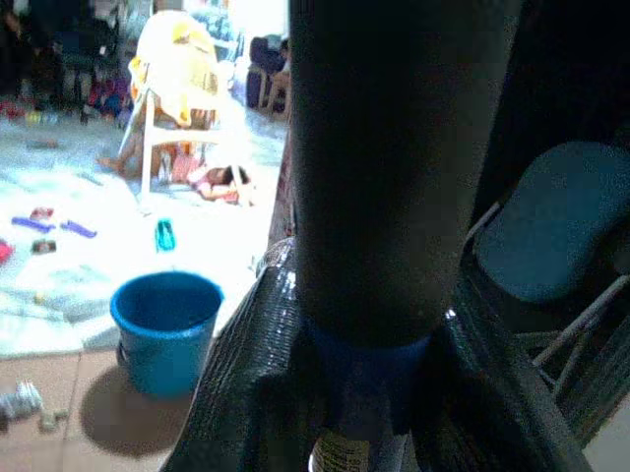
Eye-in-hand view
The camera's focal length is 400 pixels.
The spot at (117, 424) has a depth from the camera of 0.928 meters.
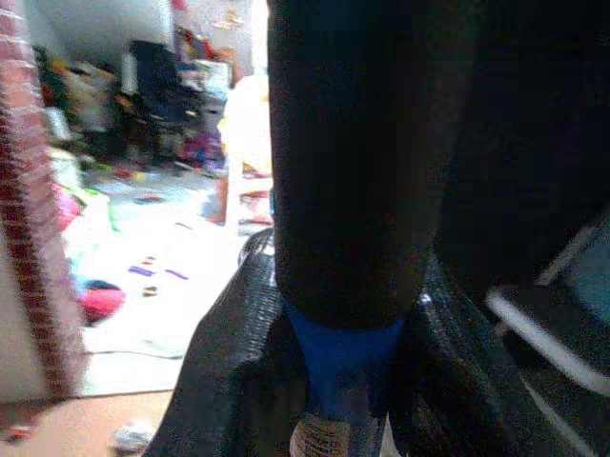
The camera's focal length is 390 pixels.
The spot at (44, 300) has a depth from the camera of 0.958 meters.
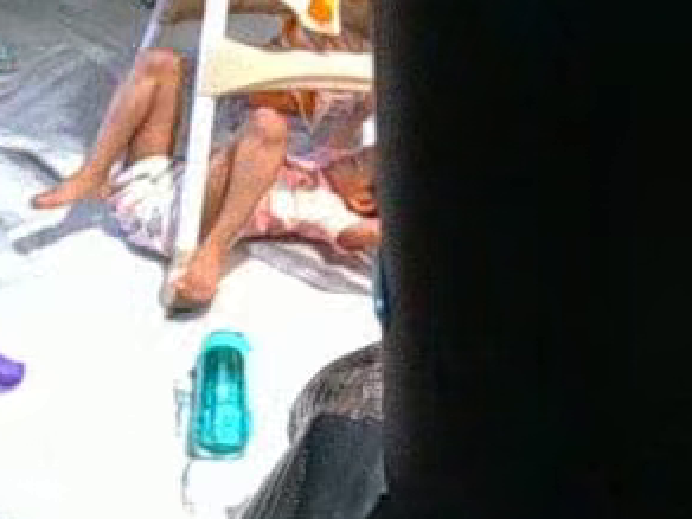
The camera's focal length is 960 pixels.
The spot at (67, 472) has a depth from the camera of 1.147 meters.
